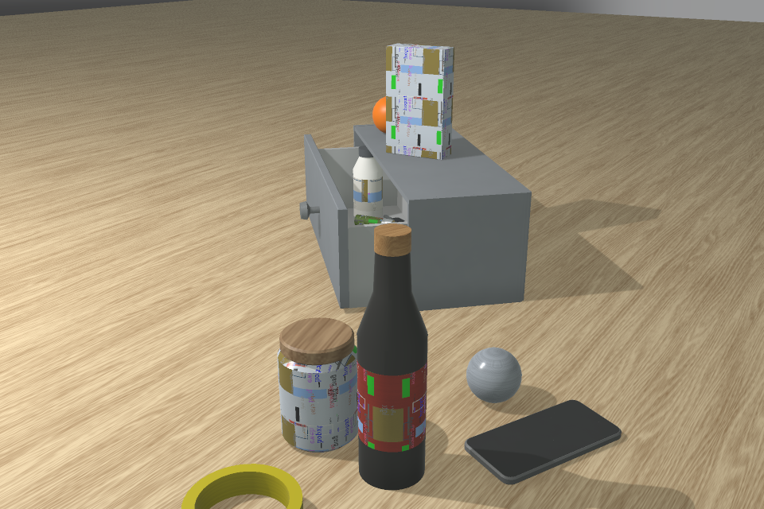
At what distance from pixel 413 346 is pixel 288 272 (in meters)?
0.519

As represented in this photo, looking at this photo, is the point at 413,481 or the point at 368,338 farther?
the point at 413,481

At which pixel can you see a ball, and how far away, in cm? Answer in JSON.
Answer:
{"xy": [493, 374], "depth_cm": 78.1}

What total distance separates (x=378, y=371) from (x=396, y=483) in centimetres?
11.3

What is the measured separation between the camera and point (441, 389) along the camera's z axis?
837 millimetres

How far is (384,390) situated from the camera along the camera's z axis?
25.46 inches

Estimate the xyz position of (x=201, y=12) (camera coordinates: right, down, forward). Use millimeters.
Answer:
(-1153, -1550, 5019)

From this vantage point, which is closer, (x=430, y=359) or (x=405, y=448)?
(x=405, y=448)

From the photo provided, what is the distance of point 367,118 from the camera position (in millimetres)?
2087

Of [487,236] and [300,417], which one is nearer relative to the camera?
[300,417]

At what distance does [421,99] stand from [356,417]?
1.728 ft

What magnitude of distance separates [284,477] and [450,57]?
0.650 meters

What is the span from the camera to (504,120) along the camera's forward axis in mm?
2057

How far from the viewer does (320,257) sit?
1182 millimetres

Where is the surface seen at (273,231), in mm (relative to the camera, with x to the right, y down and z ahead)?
(-178, -39, 1287)

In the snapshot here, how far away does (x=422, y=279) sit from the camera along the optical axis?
3.265 feet

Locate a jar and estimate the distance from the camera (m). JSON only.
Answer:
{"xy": [317, 384], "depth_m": 0.700}

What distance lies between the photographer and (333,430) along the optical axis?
0.722m

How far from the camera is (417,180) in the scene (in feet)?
3.373
